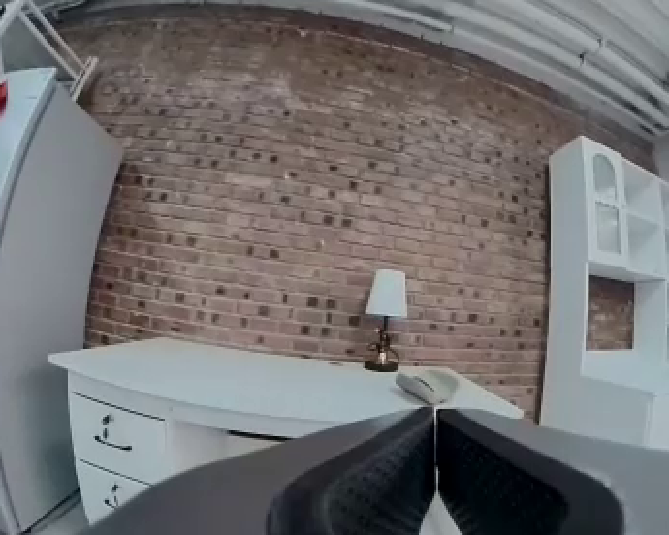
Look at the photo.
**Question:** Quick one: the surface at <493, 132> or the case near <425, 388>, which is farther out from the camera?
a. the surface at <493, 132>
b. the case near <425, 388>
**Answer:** a

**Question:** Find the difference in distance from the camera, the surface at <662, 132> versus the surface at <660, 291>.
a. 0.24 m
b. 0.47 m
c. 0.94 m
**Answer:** a

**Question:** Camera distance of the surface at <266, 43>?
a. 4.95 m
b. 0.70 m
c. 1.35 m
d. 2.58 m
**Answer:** c

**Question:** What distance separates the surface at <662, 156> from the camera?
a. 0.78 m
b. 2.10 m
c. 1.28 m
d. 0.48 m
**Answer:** c

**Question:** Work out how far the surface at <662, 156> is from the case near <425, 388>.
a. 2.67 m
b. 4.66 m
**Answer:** a

